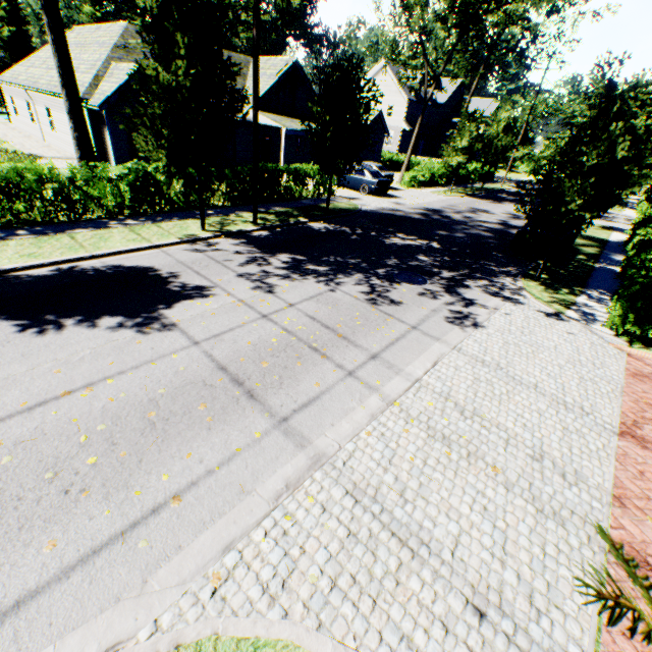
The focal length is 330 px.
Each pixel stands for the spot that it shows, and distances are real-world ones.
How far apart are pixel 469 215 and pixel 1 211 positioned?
23068 mm

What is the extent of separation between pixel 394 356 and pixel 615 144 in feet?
31.1

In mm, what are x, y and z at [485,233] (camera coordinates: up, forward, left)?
(5069, 17922, -8765)

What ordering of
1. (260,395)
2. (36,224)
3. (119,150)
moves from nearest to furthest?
(260,395), (36,224), (119,150)

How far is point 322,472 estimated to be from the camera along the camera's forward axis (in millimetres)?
4586

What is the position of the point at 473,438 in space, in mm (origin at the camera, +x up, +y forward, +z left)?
(-1865, 5402, -2439)

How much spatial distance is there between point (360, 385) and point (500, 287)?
793cm

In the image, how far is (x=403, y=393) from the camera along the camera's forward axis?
618cm

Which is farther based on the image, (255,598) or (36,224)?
(36,224)

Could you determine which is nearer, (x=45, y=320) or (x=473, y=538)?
(x=473, y=538)

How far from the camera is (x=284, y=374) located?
245 inches

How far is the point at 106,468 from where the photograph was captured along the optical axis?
14.0 ft

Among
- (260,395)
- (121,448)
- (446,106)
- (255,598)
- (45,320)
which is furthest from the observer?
(446,106)

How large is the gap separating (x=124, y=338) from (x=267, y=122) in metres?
22.7

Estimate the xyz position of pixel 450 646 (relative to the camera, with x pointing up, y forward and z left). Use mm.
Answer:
(-3135, 3189, -1221)

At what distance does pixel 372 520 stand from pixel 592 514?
127 inches

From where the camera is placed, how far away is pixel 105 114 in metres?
17.7

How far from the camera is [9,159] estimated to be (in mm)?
18453

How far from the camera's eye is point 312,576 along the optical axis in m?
3.52

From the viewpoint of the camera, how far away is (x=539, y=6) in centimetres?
2153

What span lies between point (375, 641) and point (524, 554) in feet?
7.07

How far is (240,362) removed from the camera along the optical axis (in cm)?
637

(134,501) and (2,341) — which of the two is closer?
(134,501)
